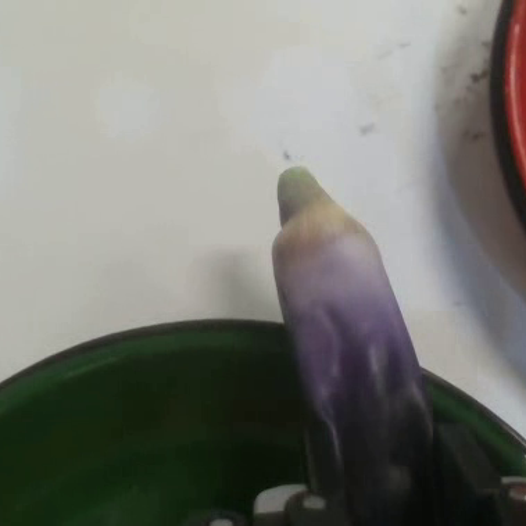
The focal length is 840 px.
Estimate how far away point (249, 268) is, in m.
0.27
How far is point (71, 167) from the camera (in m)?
0.29
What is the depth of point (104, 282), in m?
0.27
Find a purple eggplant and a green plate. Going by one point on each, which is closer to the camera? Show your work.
Purple eggplant: at (369, 437), depth ≈ 17.6 cm
Green plate: at (28, 505), depth ≈ 24.4 cm
Comparison: 17.6 < 24.4
Answer: purple eggplant
